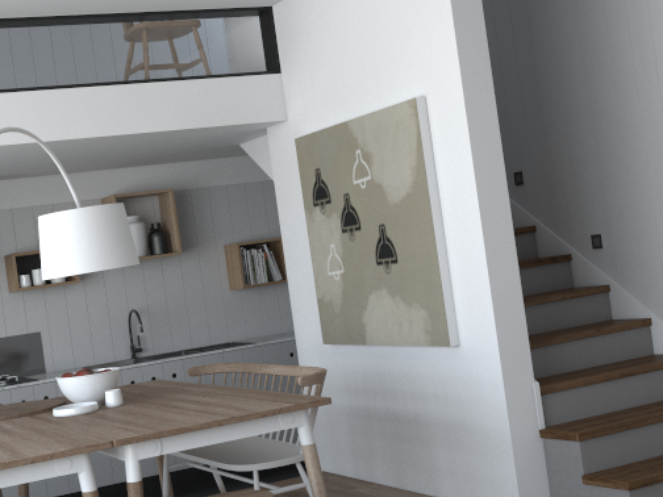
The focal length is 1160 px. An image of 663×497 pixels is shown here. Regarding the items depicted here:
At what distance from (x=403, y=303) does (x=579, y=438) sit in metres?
1.17

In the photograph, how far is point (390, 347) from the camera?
630 cm

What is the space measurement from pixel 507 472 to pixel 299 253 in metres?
2.13

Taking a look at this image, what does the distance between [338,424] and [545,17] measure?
2.62 m

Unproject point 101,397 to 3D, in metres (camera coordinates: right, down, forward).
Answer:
(-1.10, 0.71, 5.48)

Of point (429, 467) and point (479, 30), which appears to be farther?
point (429, 467)

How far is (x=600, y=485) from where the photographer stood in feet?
17.1

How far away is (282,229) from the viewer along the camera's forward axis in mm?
7258

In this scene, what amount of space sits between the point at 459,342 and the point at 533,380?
0.40 metres

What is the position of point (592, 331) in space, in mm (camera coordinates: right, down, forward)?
(1325, 427, 6097)

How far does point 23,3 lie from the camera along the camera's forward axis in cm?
597

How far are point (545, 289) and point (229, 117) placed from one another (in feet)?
6.78

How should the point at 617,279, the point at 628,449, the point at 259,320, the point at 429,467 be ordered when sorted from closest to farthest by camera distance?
the point at 628,449
the point at 429,467
the point at 617,279
the point at 259,320

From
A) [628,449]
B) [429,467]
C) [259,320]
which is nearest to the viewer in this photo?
[628,449]

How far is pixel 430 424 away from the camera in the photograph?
19.8 feet

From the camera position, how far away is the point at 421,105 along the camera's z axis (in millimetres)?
5719

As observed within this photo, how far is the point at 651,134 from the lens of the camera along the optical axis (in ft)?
20.2

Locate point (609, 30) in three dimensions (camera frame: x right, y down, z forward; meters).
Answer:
(1.45, -1.15, 6.32)

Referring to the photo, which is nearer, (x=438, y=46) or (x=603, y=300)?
(x=438, y=46)

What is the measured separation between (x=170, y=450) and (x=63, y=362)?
3.93m

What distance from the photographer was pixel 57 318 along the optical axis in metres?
8.17

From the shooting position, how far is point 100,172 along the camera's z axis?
8.40 meters

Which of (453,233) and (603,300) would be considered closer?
(453,233)
